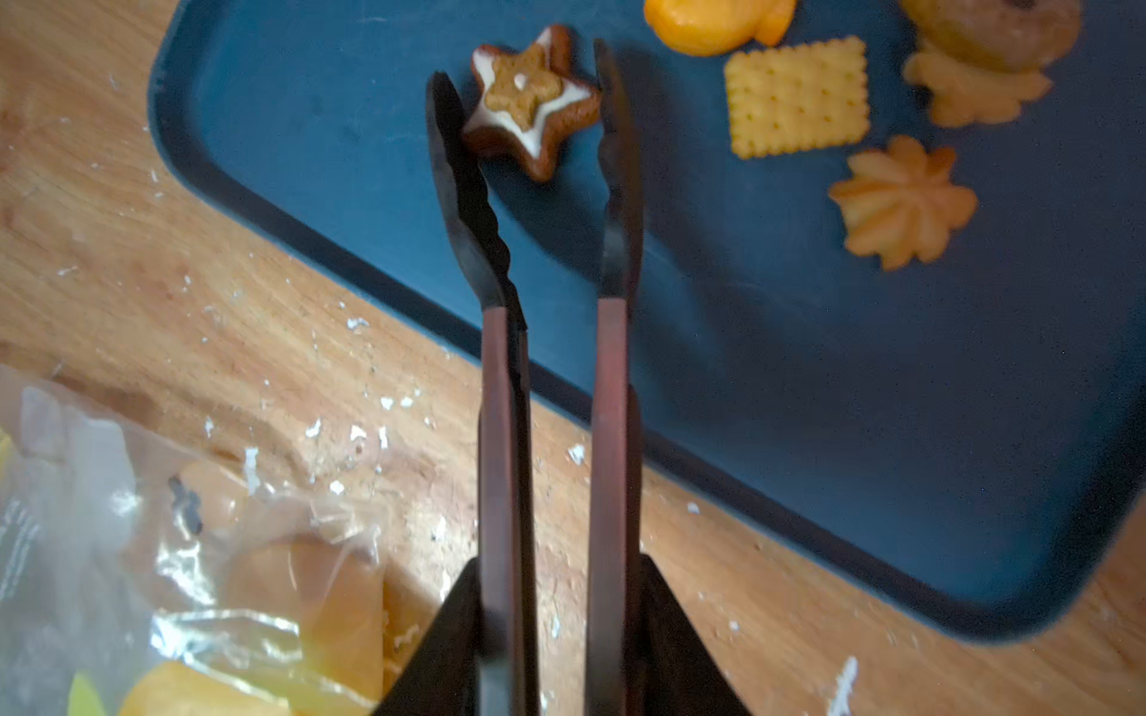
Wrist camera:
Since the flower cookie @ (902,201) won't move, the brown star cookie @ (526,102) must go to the right in the image to meet it.
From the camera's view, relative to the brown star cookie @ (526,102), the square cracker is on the right.
